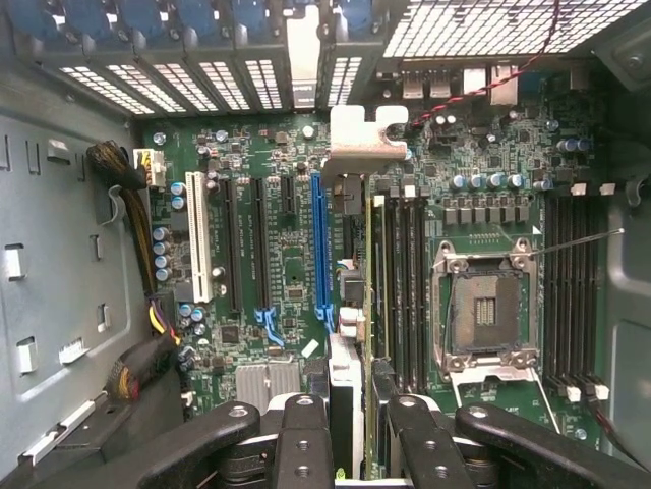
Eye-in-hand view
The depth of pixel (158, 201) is 27 centimeters.
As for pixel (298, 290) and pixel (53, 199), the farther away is pixel (298, 290).
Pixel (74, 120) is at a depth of 20 centimeters.
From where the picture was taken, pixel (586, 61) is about 25 centimeters away.
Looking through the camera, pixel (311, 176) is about 27 centimeters away.
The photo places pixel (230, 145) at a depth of 27 centimeters.
